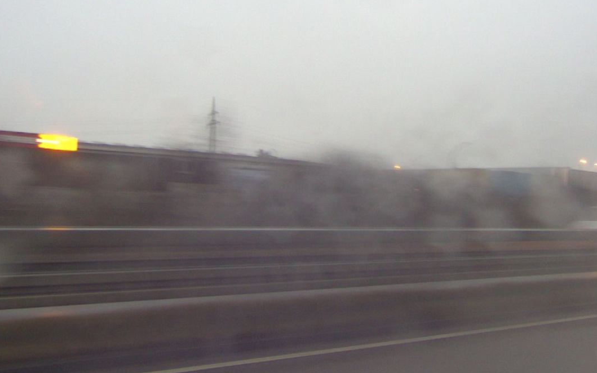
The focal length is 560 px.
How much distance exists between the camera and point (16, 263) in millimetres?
5794

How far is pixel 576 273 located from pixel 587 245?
782mm

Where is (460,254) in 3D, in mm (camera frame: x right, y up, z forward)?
(2629, -1072, 9121)

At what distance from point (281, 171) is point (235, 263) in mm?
20475

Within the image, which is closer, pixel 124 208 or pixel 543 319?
pixel 543 319

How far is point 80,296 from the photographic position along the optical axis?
5466mm

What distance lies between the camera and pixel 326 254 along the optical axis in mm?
8060

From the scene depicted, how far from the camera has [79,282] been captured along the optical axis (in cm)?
545

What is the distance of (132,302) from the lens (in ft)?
20.4

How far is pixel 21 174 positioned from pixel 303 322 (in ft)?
51.2

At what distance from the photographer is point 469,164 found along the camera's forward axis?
56957 millimetres

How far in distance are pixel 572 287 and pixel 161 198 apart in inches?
599

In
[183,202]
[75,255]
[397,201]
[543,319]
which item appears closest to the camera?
[75,255]

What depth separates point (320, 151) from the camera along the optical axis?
2616cm

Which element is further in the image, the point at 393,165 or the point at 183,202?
the point at 393,165

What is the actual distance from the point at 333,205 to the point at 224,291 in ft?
64.0

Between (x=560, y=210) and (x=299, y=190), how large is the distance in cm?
1971

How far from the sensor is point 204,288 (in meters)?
6.12

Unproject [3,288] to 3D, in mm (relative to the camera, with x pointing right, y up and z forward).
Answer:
(-2773, -922, 5051)

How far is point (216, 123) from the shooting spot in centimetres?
2518

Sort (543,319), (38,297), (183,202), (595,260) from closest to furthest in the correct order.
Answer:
1. (38,297)
2. (543,319)
3. (595,260)
4. (183,202)

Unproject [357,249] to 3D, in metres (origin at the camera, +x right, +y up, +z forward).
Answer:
(0.88, -0.92, 8.36)

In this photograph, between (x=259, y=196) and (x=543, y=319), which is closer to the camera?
(x=543, y=319)
